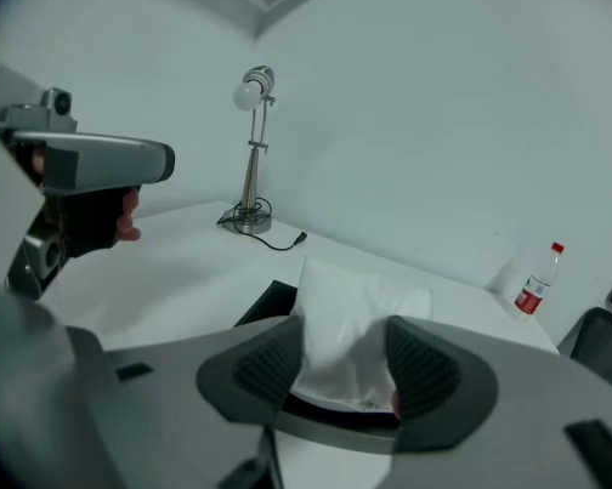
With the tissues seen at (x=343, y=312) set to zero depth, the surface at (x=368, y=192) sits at 380 mm.
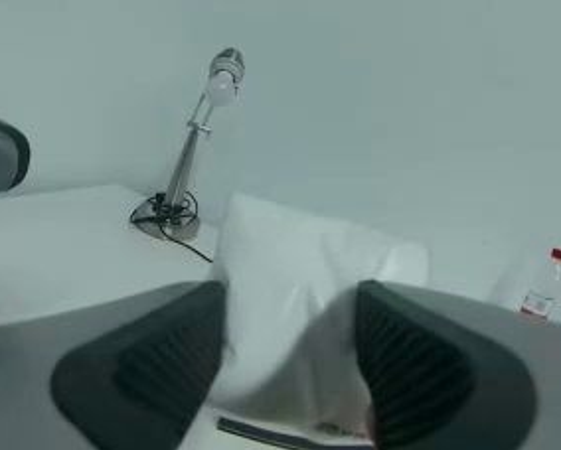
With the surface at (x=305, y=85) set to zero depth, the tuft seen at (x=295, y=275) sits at -540 mm.
